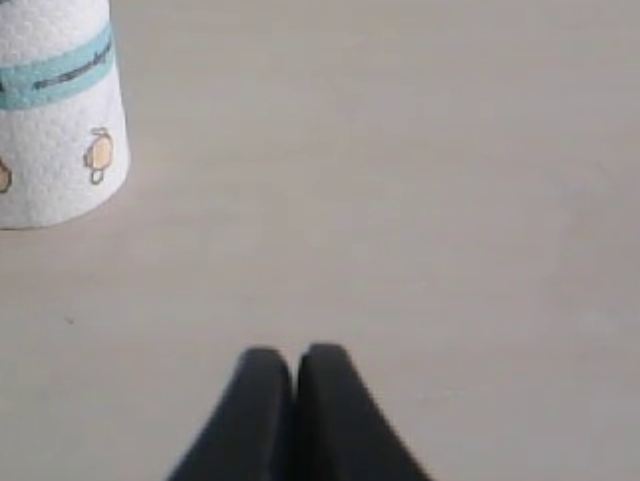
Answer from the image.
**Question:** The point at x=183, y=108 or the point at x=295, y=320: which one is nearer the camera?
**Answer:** point at x=295, y=320

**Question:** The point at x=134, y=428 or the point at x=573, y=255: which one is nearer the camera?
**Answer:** point at x=134, y=428

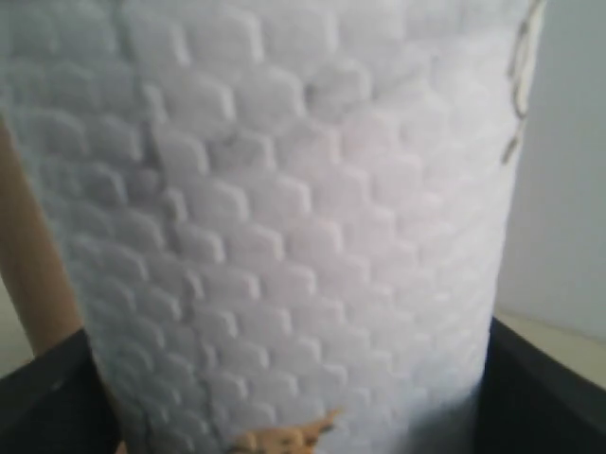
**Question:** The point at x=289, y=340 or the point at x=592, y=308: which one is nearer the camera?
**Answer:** point at x=289, y=340

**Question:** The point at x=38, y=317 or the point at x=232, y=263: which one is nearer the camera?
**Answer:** point at x=232, y=263

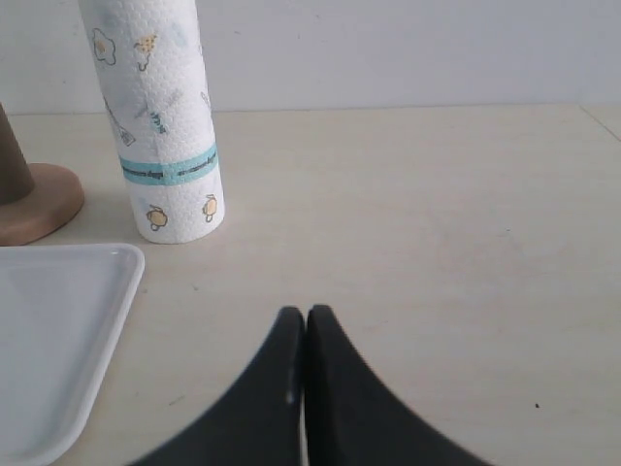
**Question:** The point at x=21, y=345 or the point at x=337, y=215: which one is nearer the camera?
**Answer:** point at x=21, y=345

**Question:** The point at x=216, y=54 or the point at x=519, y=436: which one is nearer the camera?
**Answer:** point at x=519, y=436

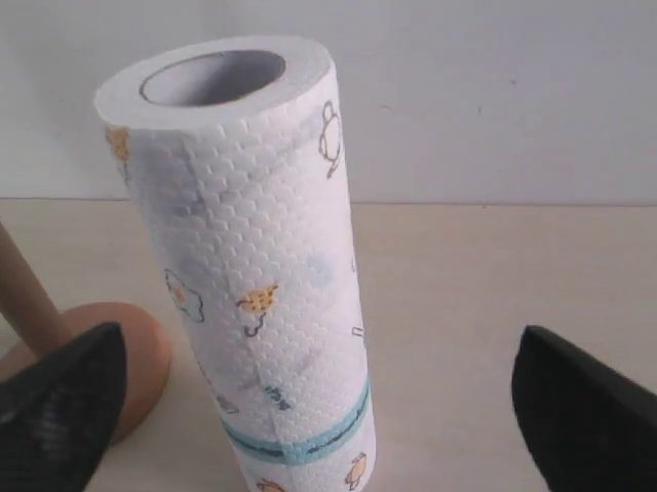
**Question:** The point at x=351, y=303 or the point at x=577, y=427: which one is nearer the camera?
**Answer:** point at x=577, y=427

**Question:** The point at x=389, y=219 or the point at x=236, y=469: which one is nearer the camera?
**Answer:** point at x=236, y=469

